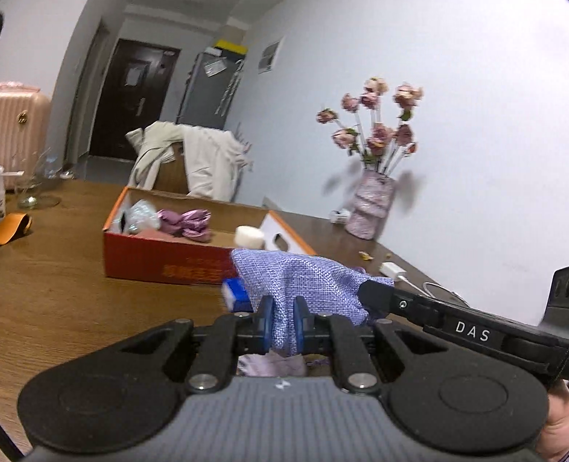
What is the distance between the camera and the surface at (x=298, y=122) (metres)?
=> Approx. 1.582 metres.
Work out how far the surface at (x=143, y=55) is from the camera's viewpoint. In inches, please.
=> Approx. 133.0 inches.
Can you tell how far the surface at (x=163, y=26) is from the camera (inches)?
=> Approx. 127.9 inches.
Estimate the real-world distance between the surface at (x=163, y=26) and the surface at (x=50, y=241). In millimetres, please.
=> Approx. 4793 millimetres.
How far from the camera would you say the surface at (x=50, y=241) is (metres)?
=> Approx. 0.324 metres.
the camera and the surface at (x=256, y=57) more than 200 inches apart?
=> Nope.
